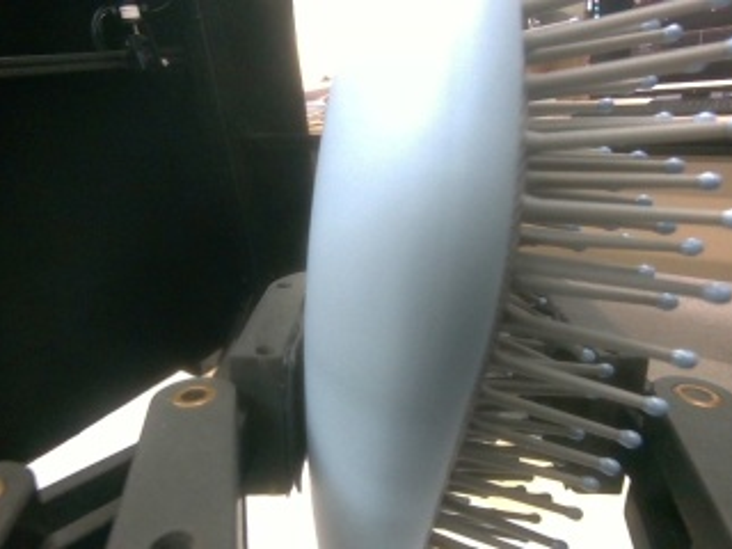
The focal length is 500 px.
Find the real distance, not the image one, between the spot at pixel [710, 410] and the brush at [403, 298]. That's roughly 4.8 cm.
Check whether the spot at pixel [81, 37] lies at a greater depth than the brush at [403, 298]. Yes.
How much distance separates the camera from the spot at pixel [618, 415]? Roughly 7.3 cm.
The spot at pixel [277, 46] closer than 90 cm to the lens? No.
